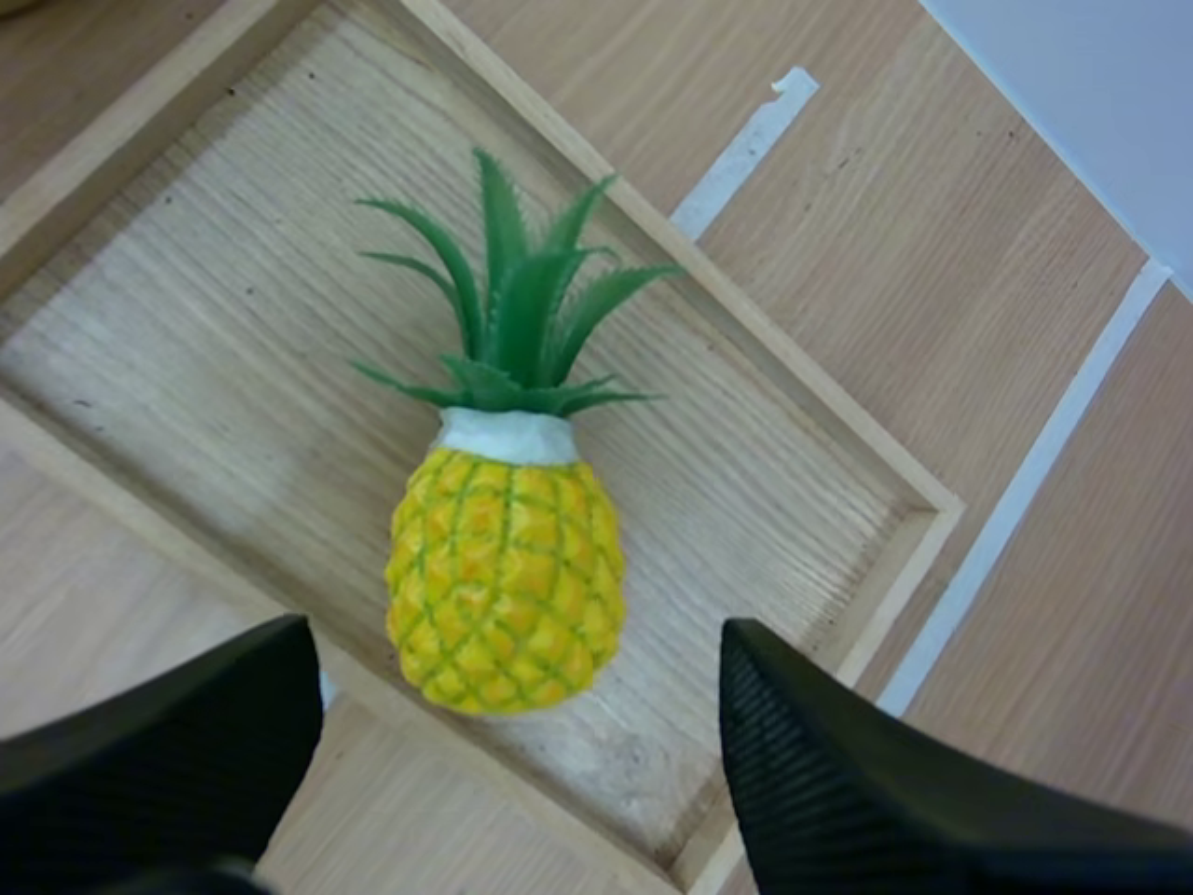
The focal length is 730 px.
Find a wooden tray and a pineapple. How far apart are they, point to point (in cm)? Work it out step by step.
Wooden tray: pixel (179, 344), depth ≈ 19.3 cm
Pineapple: pixel (507, 567), depth ≈ 15.8 cm
Difference in the image plane ≈ 10.8 cm
Depth difference = 19.3 - 15.8 = 3.5 cm
Total distance = sqrt(difference in the image plane^2 + depth difference^2) = sqrt(10.8^2 + 3.5^2) = 11.4 cm
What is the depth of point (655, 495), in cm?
22.8
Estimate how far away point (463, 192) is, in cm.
21.4
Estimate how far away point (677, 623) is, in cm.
22.9
